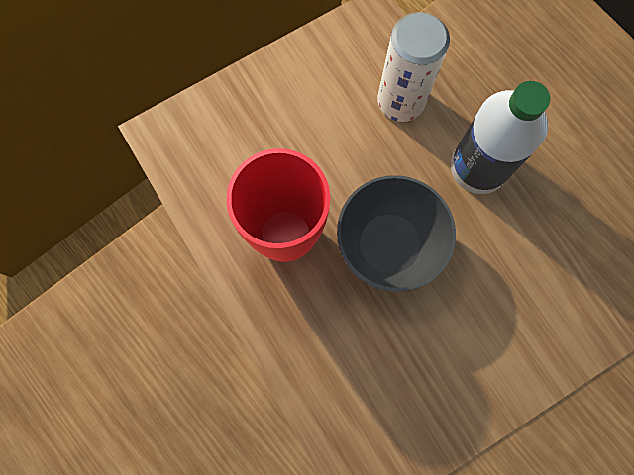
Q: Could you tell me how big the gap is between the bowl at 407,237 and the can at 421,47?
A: Approx. 82 mm
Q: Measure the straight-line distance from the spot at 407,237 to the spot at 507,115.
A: Approx. 170 mm
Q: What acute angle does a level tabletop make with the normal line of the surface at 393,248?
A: Approx. 90 degrees
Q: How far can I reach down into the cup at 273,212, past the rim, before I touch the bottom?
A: Approx. 134 mm
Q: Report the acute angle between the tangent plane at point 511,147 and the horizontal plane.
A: Approx. 61 degrees
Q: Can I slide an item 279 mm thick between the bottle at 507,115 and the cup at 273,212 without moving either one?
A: Nope
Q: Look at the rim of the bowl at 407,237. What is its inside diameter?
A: Approx. 108 mm
